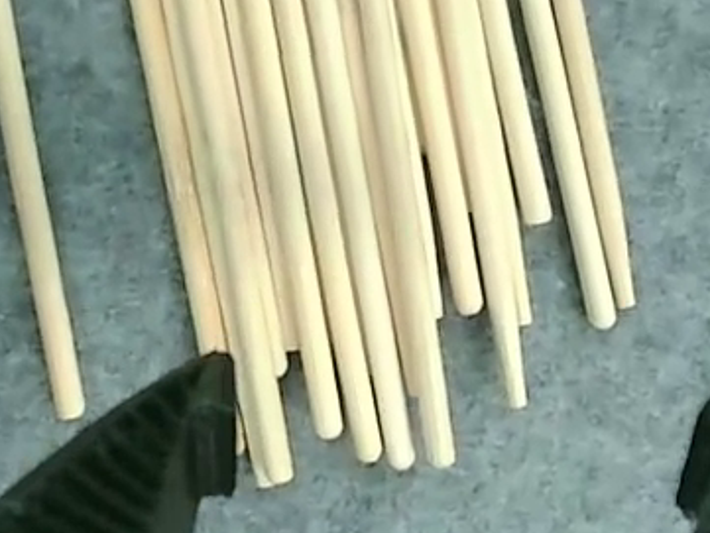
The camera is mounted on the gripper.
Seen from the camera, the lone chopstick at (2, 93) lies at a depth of 17.6 cm.
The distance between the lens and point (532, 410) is 20.1 cm.
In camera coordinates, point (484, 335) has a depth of 20.0 cm.
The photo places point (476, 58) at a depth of 19.0 cm.
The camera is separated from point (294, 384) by 19.6 cm.
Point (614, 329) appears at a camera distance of 20.3 cm.
